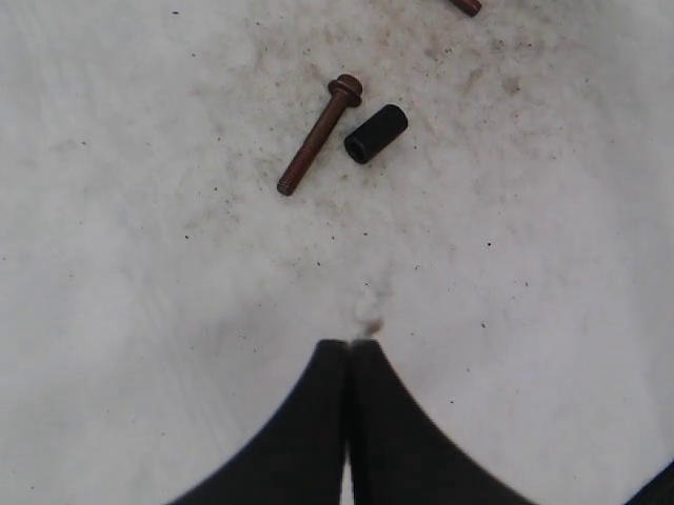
Along the viewing direction, how far away is the black sleeve? Roughly is fine. Tell me briefly.
=> The depth of the black sleeve is 28 cm.
Tell me the distance from the viewpoint to the loose bolt. Roughly is fine. Tell me briefly.
=> The estimated depth of the loose bolt from the camera is 27 cm.
How much does the black sleeve measure along its longest side? Roughly is fine. Tell me briefly.
=> End to end, the black sleeve spans about 4 cm.
